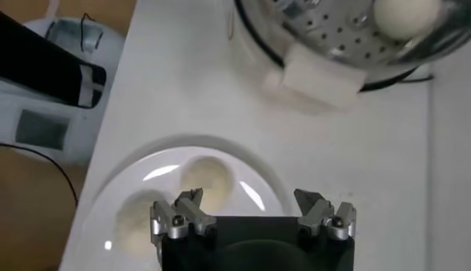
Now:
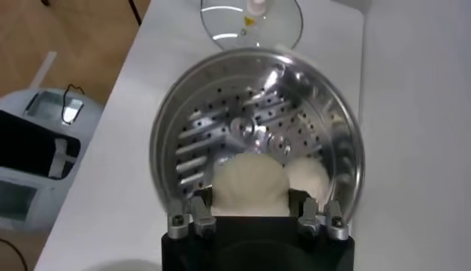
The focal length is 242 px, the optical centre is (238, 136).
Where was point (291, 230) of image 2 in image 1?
on the gripper
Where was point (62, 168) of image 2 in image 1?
[91, 96]
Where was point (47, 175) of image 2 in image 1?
[77, 104]
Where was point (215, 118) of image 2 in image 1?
out of view
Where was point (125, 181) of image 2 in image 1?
[177, 57]
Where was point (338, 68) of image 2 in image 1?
out of view
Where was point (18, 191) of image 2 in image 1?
[51, 122]
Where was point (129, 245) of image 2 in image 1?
[190, 122]
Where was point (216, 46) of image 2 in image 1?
out of view
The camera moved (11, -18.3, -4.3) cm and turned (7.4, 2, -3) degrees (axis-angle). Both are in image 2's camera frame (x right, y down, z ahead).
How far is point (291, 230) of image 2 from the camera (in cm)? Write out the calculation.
Same point in image 1: it moves with the camera, so can't triangulate
Depth ~ 14.7 cm
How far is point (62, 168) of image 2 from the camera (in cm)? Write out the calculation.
Same point in image 1: (91, 96)
Lens distortion: small
Without the rotation = (91, 96) rotated by (-7.4, -2, 3) degrees = (83, 119)
Disparity in y = 119 - 168 = -49 px
Pixels from centre = 119 - 136 = -17 px
Depth = (focal length * move down - pixels from centre * move ahead) / disparity = (242 * (-18.3) - (-17) * (-4.3)) / (-49) = (-4428.6 - 73.1) / (-49) = -4501.7 / (-49) = 91.9 cm
